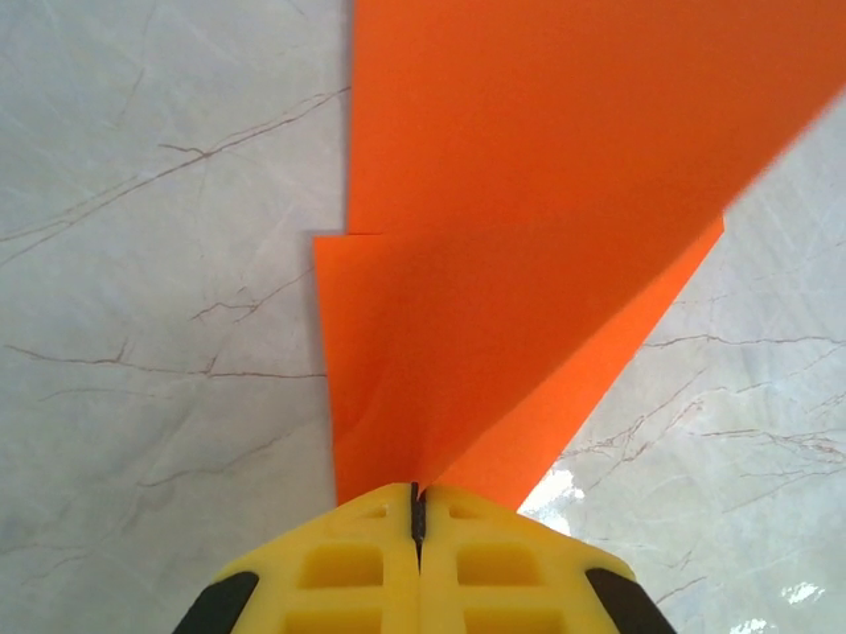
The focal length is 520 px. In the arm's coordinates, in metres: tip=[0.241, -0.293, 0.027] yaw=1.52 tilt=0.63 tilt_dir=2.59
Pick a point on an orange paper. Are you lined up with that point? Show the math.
Orange paper: at (553, 151)
Spot straight below the gripper: (402, 501)
Gap right in the image ≈ 0.033 m
Gap up in the image ≈ 0.074 m
Image right, in the arm's axes = (cos(yaw), sin(yaw)) = (cos(1.52), sin(1.52)) = (0.051, 0.999)
Image up, in the arm's axes = (-sin(yaw), cos(yaw)) = (-0.999, 0.051)
Move = gap right × image right + gap up × image up = 0.033 × (0.051, 0.999) + 0.074 × (-0.999, 0.051) = (-0.072, 0.037) m
Target = tip + move = (0.241, -0.293) + (-0.072, 0.037) = (0.169, -0.256) m
Distance to move = √((-0.072)² + 0.037²) = 0.081 m
Lined up (within 0.02 m)? 0.081 ≥ 0.02, so no
